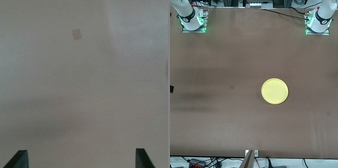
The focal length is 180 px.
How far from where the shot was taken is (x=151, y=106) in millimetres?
564

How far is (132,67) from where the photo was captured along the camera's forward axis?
1.812ft

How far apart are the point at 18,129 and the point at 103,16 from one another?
17.46 inches

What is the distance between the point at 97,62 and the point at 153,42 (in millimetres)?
180

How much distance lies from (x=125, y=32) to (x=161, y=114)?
28.2 centimetres

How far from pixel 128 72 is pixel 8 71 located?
371mm

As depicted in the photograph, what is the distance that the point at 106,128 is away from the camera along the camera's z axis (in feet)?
1.902

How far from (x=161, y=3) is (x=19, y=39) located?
43.7 cm

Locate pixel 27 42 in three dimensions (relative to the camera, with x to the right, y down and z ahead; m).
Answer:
(-0.172, -0.125, 0.560)

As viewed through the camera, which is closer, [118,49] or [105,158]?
[118,49]

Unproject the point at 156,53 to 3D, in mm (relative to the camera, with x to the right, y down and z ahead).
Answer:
(224, -93, 544)

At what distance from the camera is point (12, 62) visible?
57.0cm

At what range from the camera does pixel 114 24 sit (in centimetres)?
53.9

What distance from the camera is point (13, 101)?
585mm

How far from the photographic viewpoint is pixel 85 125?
582 millimetres

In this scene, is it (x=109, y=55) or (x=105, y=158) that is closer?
(x=109, y=55)

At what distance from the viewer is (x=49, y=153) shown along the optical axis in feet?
1.968

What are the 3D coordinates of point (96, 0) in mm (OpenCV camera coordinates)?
(37, -248, 534)

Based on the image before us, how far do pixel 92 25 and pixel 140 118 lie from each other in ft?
1.066

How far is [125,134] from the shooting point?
0.579 m
